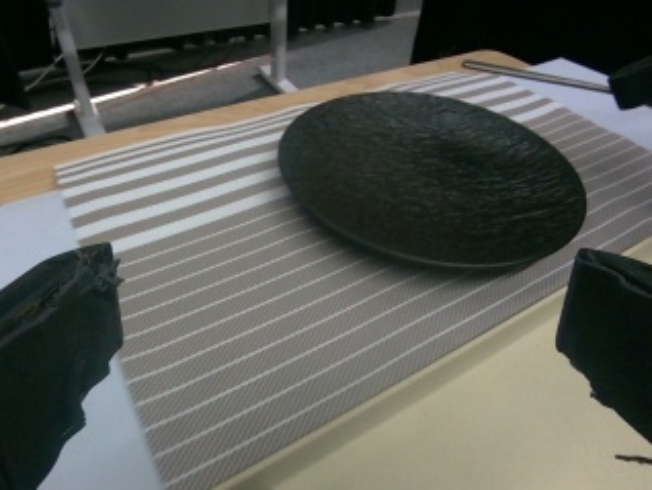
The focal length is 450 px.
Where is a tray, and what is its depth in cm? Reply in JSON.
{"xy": [437, 431], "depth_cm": 19.3}
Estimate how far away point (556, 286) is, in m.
0.26
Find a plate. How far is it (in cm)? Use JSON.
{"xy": [431, 173], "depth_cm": 32.7}
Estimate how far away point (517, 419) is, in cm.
19.8
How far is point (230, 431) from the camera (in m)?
0.19
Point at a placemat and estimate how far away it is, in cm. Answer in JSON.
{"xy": [222, 298], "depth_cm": 24.5}
